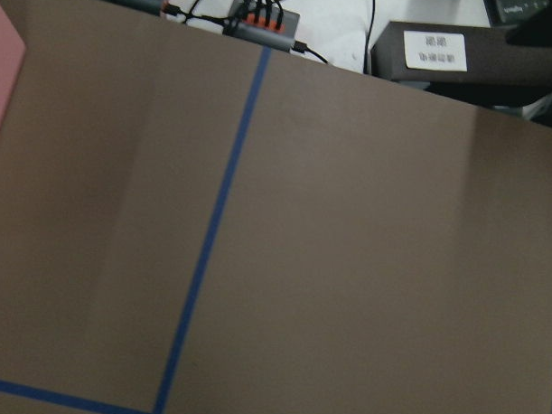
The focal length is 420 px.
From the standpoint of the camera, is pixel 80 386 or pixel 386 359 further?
pixel 386 359

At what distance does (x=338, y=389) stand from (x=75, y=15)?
471 millimetres

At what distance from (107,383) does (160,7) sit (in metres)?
0.44

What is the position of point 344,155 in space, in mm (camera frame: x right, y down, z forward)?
(74, -55, 454)

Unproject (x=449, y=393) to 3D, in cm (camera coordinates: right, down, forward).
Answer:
(17.9, 19.2, 43.1)

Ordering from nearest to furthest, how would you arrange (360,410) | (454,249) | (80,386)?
(80,386)
(360,410)
(454,249)

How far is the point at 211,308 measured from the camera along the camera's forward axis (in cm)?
41.1

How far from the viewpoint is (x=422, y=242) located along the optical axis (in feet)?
1.48

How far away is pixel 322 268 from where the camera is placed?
0.43m

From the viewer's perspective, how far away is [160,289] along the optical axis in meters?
0.41

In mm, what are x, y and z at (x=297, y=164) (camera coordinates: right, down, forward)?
(23, -45, 445)

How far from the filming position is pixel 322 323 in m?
0.42

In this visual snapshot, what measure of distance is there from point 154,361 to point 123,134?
0.23 m

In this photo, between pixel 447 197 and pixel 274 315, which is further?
pixel 447 197

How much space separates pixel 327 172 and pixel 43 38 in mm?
326

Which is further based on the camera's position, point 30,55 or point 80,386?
point 30,55

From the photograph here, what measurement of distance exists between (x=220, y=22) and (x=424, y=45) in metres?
0.26

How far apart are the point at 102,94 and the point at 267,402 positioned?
0.35 metres

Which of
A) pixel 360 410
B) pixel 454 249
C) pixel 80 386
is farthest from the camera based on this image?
pixel 454 249

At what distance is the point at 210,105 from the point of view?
1.452 feet

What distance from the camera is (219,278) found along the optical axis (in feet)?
1.37

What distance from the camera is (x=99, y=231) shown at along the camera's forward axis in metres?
0.41

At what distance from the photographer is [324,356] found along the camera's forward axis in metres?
0.42
